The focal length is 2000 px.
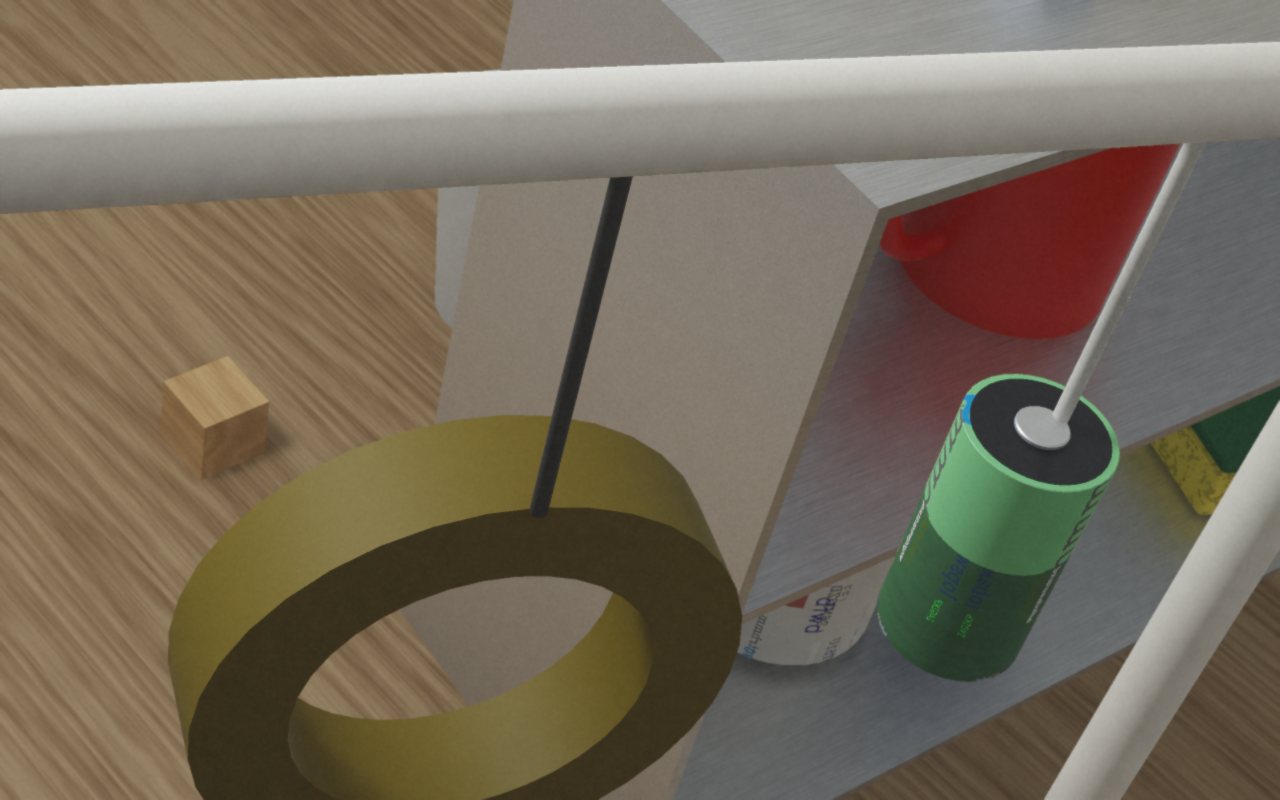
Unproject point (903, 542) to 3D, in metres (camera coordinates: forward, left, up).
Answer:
(0.426, -0.056, -0.030)

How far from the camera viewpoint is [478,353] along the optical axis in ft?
2.262

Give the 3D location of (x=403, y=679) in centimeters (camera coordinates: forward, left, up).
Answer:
(78.0, 9.2, -10.9)

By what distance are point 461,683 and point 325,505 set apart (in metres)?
0.419

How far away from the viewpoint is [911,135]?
31.7 centimetres

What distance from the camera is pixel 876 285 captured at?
29.27 inches

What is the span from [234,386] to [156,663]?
0.128m

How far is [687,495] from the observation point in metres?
0.404

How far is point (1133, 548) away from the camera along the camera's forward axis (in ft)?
2.985

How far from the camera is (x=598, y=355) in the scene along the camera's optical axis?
62.6 cm

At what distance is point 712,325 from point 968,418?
181 mm

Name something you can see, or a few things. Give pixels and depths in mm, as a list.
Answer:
- block (214, 417): 816 mm

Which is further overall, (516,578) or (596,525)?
(516,578)

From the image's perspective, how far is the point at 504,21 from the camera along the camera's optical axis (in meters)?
1.120

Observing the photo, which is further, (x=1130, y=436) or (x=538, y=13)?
(x=1130, y=436)

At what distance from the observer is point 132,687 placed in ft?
2.467

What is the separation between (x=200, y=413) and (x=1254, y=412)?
48.6 centimetres

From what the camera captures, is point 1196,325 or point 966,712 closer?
point 1196,325
